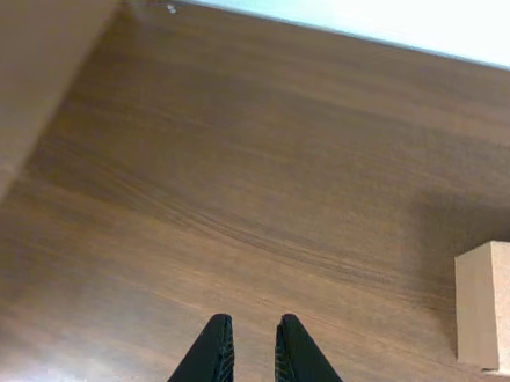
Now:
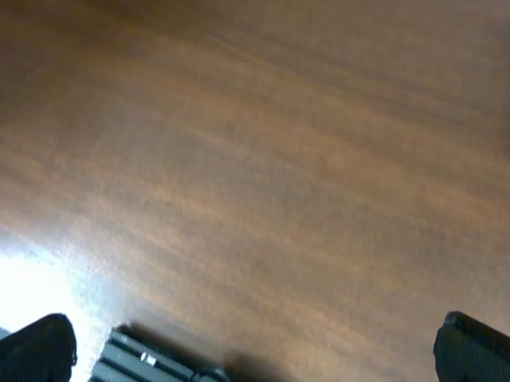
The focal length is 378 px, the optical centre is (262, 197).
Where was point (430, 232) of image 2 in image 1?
[370, 375]
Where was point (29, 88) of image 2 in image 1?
[39, 267]
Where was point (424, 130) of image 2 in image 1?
[357, 289]
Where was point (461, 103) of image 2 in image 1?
[383, 265]
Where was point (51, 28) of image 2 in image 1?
[58, 215]
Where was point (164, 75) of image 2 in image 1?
[150, 253]
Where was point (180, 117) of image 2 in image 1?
[165, 288]
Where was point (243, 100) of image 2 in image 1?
[215, 271]
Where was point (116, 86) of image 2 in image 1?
[112, 263]
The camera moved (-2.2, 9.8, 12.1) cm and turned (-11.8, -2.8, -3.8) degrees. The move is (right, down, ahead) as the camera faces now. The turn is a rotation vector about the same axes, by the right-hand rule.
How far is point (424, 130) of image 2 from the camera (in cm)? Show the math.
Match in image 1: (357, 289)
Lens distortion: small
With the camera's turn undone = (357, 289) rotated by (11.8, 2.8, 3.8) degrees = (370, 217)
Shift in y = 217 - 130 = 87 px
Pixels from centre = 217 - 197 = 20 px
Depth = (focal length × move down - pixels from centre × move ahead) / shift = (378 × 9.8 - 20 × 12.1) / 87 = (3704.4 - 242) / 87 = 3462.4 / 87 = 39.8 cm
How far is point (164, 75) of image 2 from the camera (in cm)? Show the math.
Match in image 1: (150, 253)
Lens distortion: small
With the camera's turn undone = (150, 253) rotated by (11.8, 2.8, 3.8) degrees = (170, 168)
Shift in y = 168 - 75 = 93 px
Pixels from centre = 168 - 197 = -29 px
Depth = (focal length × move down - pixels from centre × move ahead) / shift = (378 × 9.8 - (-29) × 12.1) / 93 = (3704.4 - (-350.9)) / 93 = 4055.3 / 93 = 43.6 cm
